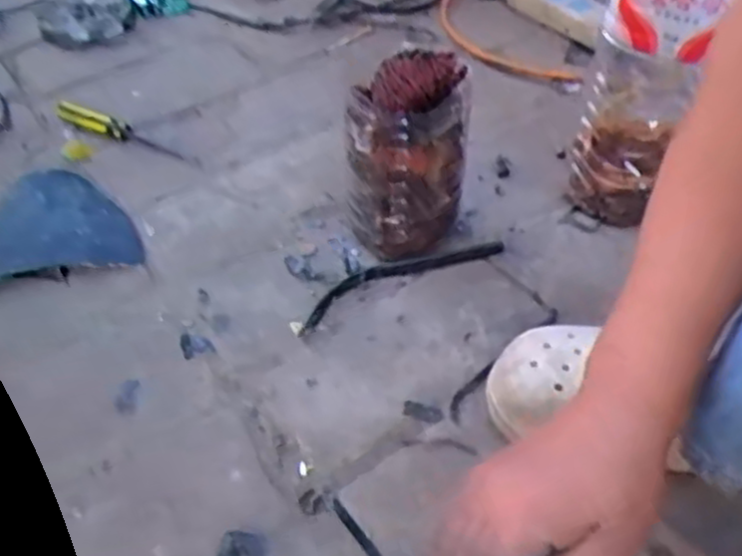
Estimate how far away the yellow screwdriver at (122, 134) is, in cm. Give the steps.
Edge pixels: (56, 113), (198, 159)
Real size across the view ≈ 15.7 cm
Apparent size = √((198 − 56)² + (159 − 113)²) = 149 px
Focal length ≈ 780 px
Depth = focal length × real size / apparent size = 780 × 15.7 / 149 = 82.2 cm
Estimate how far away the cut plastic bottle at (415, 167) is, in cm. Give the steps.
Edge pixels: (407, 48), (407, 258)
Real size across the view ≈ 17.0 cm
Apparent size = 258 − 48 = 210 px
Depth = focal length × real size / apparent size = 780 × 17.0 / 210 = 63.1 cm
